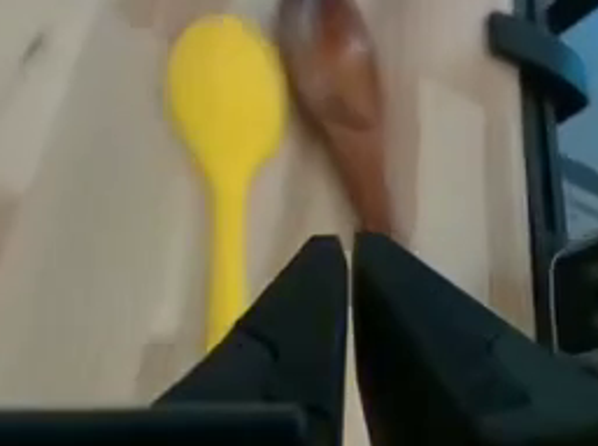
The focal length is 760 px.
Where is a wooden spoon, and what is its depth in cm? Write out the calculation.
Location: (322, 38)
Edge pixels: (301, 115), (379, 92)
Size in pixels = sqrt((379 - 301)^2 + (115 - 92)^2) = 81 px
Real size ≈ 3.1 cm
Depth = focal length * real size / size in pixels = 760 * 3.1 / 81 = 29.1 cm
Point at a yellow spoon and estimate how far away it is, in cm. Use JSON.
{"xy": [224, 75], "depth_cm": 25.4}
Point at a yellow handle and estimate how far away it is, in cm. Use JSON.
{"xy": [229, 196], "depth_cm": 23.6}
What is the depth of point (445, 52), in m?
0.33
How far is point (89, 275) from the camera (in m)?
0.20
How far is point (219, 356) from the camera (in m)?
0.07
